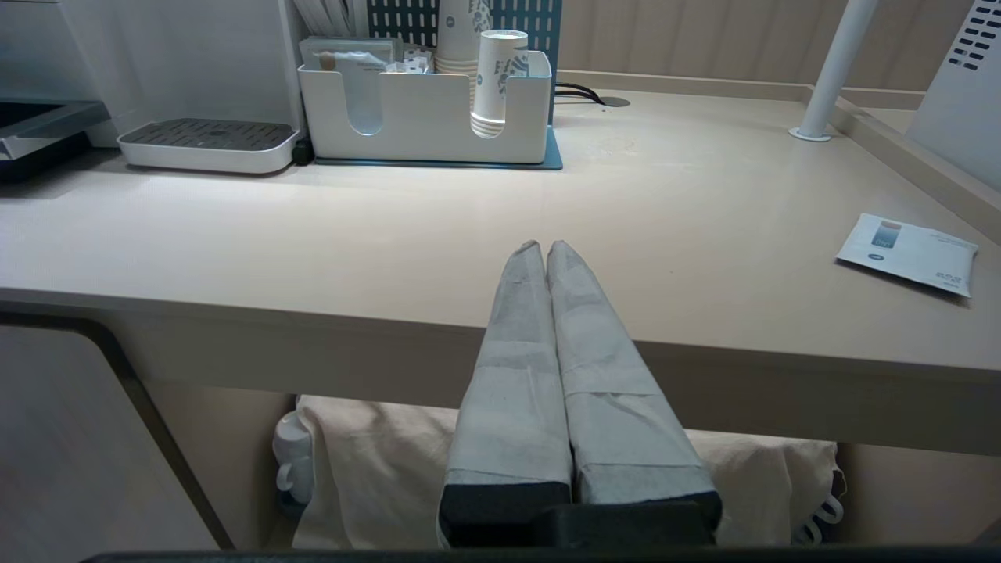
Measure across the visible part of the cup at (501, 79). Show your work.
Actual size ≈ 9.6 cm
Opposite edges: (497, 120), (506, 30)
Apparent size = √((506 - 497)² + (120 - 30)²) = 90 px
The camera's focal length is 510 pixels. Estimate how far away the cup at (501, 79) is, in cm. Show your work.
Distance from the camera = focal length · actual size / apparent size = 510 · 9.6 / 90 = 54.4 cm
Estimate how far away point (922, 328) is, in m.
0.389
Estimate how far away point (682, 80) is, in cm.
90.8
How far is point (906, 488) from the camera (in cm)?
58.6
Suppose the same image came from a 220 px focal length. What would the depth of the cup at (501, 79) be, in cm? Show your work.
Distance from the camera = focal length · actual size / apparent size = 220 · 9.6 / 90 = 23.5 cm
